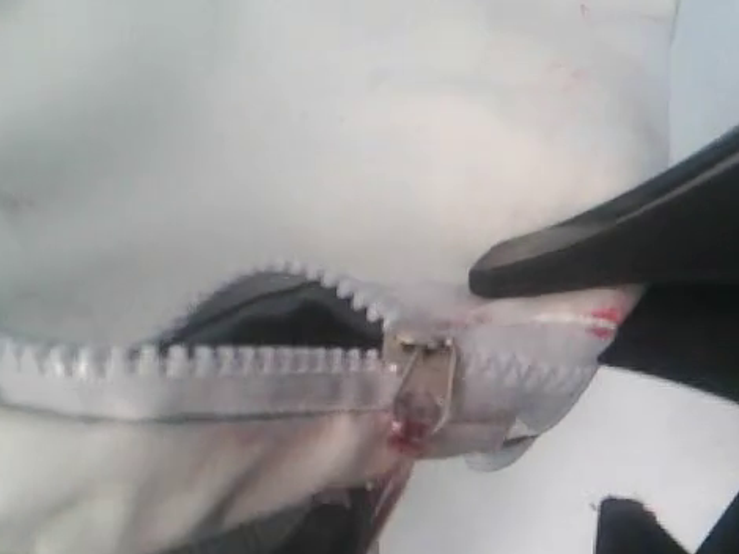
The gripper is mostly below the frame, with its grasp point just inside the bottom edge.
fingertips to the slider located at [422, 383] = left by 9 mm / up by 20 mm / forward by 17 mm
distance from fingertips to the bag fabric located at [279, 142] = 188 mm
